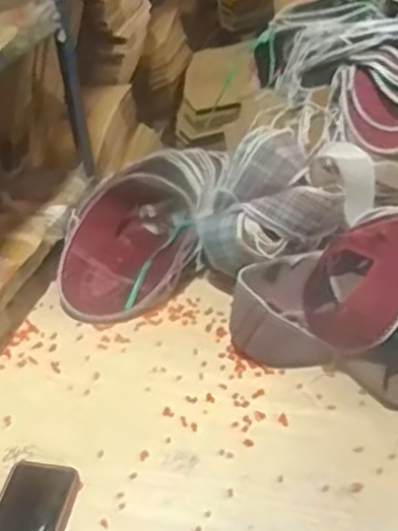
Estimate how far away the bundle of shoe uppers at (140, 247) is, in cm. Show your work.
Edge pixels: (162, 150), (111, 324)
True span ≈ 26.0 cm
Span in the image = √((162 - 111)² + (324 - 150)²) = 181 px
Focal length ≈ 660 px
Distance = focal length × true span / span in the image = 660 × 26.0 / 181 = 94.8 cm
